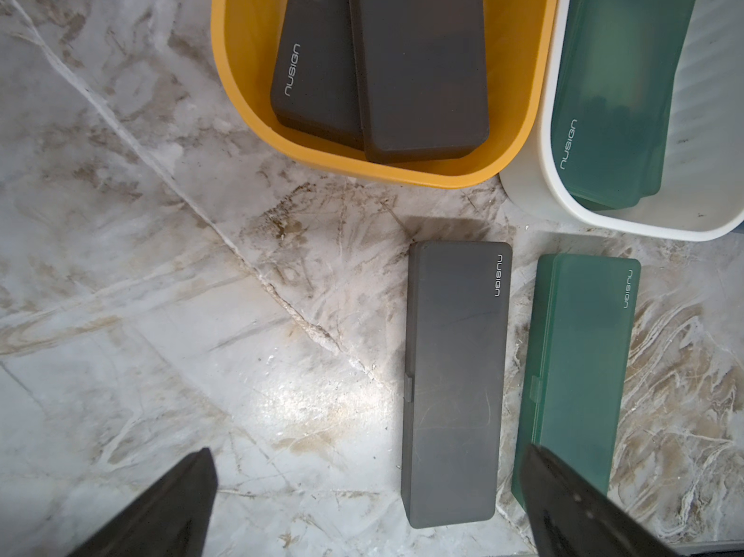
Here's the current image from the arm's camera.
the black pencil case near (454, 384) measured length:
19.1 centimetres.
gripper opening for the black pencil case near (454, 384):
7.2 centimetres.
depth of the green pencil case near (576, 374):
23.7 centimetres.
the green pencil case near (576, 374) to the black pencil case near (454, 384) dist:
9.7 centimetres.
